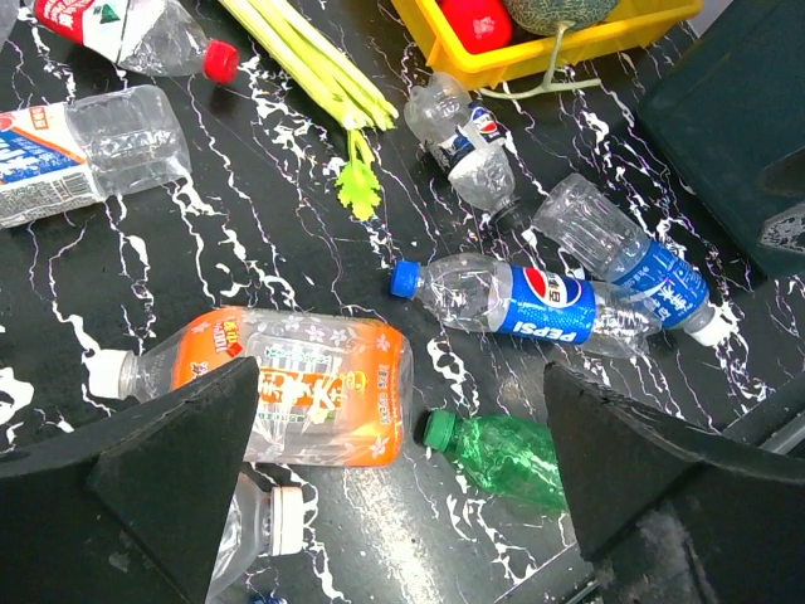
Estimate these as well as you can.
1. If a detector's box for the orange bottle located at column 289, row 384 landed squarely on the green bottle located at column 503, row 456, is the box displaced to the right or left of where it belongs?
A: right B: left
A
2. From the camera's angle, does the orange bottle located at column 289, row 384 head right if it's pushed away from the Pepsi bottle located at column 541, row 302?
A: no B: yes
A
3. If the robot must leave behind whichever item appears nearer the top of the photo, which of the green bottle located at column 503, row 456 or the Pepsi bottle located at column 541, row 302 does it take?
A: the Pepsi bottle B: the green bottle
B
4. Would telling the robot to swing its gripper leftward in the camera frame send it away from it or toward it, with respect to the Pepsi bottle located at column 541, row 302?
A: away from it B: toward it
A
